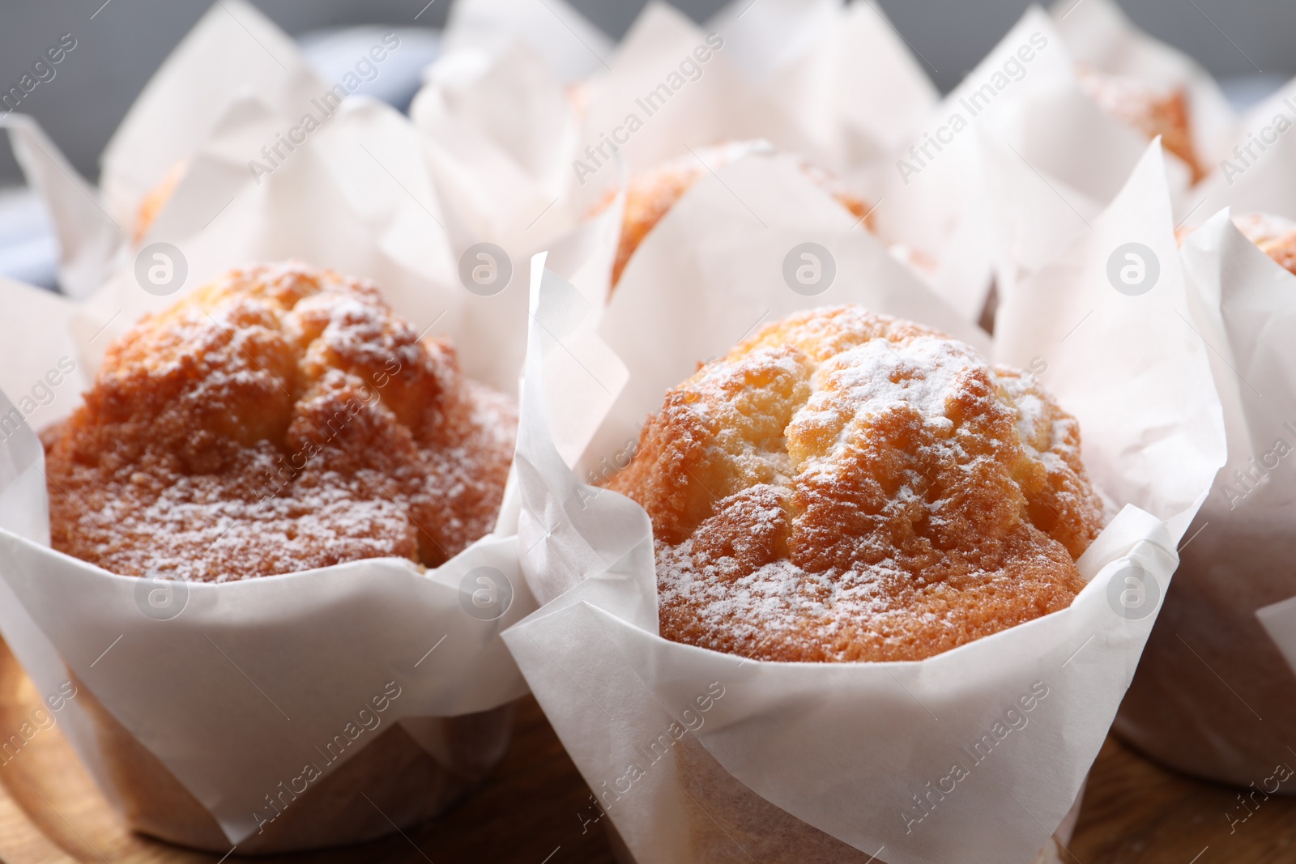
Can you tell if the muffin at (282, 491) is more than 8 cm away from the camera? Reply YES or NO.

YES

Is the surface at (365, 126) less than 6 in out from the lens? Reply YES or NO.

NO

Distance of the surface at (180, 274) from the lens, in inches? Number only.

9.7

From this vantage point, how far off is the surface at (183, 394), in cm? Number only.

20.5

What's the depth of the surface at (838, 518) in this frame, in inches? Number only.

7.2

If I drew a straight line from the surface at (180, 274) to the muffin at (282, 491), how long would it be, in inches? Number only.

2.2

